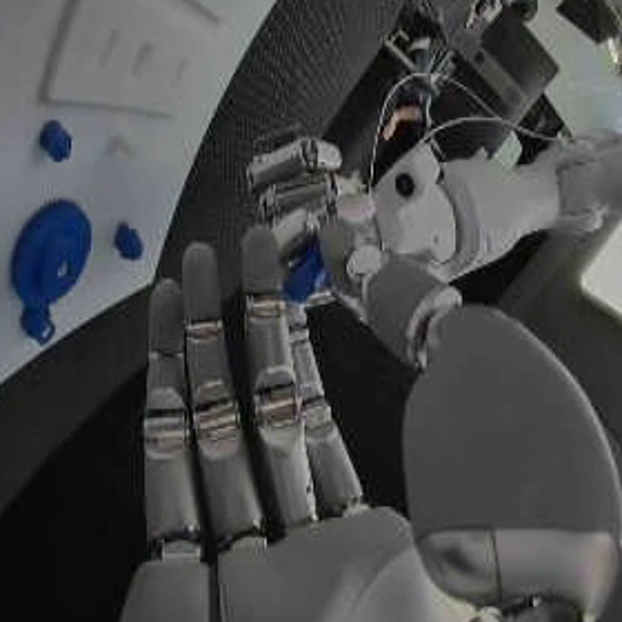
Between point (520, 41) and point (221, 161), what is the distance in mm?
1133

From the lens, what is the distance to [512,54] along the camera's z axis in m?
0.771

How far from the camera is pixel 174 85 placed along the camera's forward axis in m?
0.186

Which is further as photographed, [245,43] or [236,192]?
[236,192]

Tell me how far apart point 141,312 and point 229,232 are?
17.9 centimetres

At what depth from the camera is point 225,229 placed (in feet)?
1.462

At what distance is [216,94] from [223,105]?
0.87 inches

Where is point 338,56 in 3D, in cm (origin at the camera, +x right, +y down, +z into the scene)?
(2.9, -31.3, 40.1)

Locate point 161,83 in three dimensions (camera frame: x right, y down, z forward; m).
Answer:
(-0.105, -0.122, 0.172)

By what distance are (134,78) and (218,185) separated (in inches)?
8.02

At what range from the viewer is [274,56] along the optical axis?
278mm

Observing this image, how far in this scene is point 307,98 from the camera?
0.419m

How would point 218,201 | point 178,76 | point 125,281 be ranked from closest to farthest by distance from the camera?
point 178,76
point 125,281
point 218,201

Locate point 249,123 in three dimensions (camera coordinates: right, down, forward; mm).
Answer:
(-76, -174, 327)

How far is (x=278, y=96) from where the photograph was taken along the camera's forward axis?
34.3 centimetres

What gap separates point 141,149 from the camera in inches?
7.80

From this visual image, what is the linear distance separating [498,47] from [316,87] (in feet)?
2.919

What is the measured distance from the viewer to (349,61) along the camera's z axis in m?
0.444

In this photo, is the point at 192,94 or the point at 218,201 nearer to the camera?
the point at 192,94

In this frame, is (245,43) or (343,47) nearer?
(245,43)

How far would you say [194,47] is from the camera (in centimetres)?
17.7

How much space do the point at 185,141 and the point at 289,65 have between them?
0.155 metres

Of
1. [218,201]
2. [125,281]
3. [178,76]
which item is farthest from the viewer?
[218,201]
